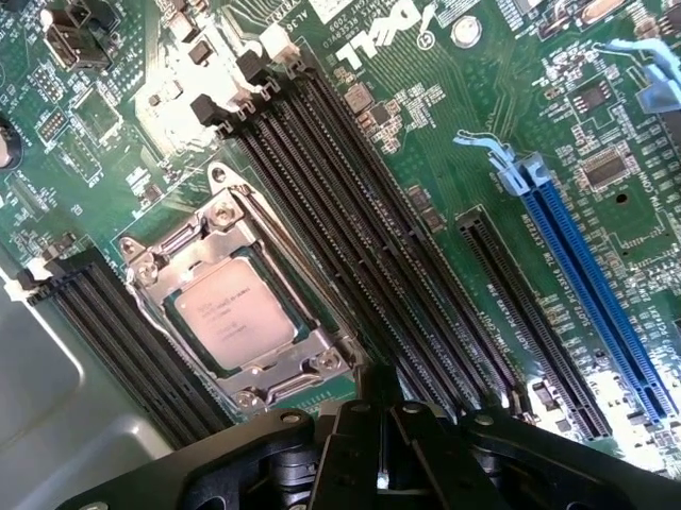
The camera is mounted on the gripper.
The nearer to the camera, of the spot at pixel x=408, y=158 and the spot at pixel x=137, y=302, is the spot at pixel x=408, y=158.
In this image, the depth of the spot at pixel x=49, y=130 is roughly 0.165 meters.
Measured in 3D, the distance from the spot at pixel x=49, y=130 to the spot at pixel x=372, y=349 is 0.154 meters.
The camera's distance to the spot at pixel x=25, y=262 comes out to 0.194 meters.
